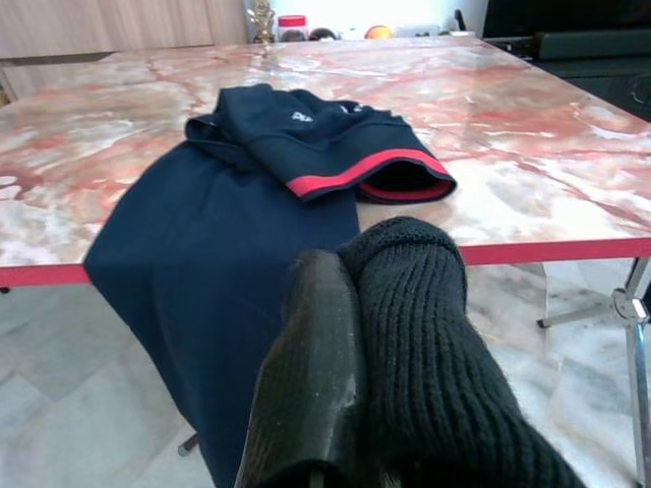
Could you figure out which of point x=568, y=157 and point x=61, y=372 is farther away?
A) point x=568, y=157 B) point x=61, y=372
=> B) point x=61, y=372
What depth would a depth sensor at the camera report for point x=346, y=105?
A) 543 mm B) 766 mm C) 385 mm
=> C) 385 mm
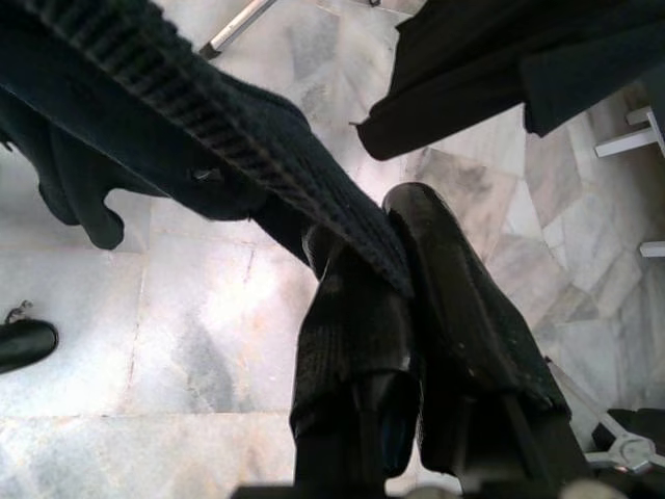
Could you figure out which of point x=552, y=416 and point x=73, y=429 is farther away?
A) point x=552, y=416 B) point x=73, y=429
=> B) point x=73, y=429
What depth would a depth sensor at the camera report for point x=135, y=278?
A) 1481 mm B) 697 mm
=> B) 697 mm
